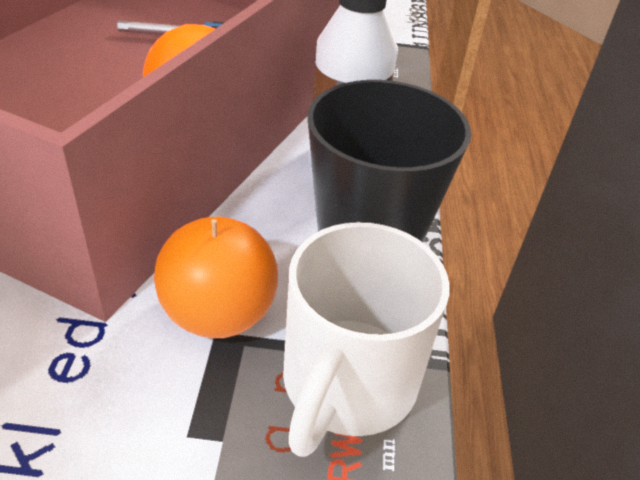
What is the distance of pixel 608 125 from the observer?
3.412ft

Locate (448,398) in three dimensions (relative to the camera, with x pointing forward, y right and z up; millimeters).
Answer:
(340, 68, -84)

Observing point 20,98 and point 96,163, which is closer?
point 96,163

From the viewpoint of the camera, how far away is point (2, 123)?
0.287 m

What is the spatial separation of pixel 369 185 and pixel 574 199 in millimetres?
931

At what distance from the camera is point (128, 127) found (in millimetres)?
315

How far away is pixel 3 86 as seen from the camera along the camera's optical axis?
523 mm

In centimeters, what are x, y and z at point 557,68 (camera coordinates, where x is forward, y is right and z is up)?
(262.5, 97.8, 70.6)

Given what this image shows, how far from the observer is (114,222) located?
333mm

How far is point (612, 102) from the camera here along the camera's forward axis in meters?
1.035

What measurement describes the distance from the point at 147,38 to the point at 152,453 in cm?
42.4

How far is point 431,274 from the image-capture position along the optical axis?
30.8 cm

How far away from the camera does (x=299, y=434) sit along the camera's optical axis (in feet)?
0.859

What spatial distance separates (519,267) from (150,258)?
1191mm

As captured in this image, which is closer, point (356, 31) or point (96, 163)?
point (96, 163)

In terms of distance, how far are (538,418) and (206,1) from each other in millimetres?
954

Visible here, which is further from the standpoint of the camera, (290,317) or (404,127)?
(404,127)

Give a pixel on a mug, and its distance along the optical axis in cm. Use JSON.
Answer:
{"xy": [364, 299], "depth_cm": 35.4}
